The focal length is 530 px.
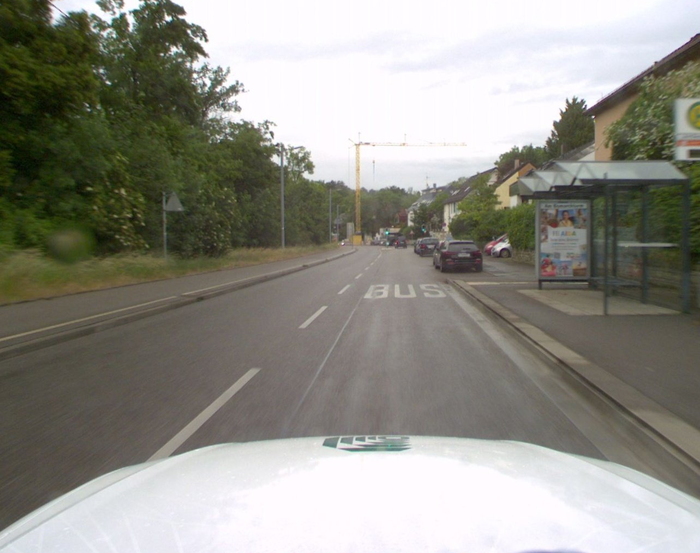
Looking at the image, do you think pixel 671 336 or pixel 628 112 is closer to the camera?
pixel 671 336

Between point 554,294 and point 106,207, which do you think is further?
point 106,207

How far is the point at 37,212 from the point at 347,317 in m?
12.4

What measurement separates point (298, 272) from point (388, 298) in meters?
13.4

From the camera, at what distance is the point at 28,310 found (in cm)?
1020

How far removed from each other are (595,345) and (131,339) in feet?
21.3

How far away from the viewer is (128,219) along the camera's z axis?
65.4ft

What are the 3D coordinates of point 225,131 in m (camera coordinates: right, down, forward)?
(-11.10, -12.87, 46.57)

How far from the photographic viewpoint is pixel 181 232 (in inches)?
1032

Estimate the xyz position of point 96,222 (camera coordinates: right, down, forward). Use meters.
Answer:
(-8.55, -1.85, 17.89)

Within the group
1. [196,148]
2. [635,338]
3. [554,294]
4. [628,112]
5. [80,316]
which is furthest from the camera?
[196,148]

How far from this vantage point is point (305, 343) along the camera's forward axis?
782 centimetres

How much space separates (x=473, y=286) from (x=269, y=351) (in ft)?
29.5

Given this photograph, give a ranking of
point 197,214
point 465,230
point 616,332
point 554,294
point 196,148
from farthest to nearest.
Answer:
point 465,230, point 196,148, point 197,214, point 554,294, point 616,332

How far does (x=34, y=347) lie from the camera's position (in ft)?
24.4

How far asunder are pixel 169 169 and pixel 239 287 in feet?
38.1

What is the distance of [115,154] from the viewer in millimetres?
19445

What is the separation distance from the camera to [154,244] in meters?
21.4

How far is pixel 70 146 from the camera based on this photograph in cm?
1719

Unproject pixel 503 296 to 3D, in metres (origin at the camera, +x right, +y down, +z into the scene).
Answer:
(3.51, 0.43, 12.08)

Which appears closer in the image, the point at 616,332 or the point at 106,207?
the point at 616,332

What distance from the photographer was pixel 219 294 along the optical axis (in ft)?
49.5

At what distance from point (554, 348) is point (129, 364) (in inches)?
200
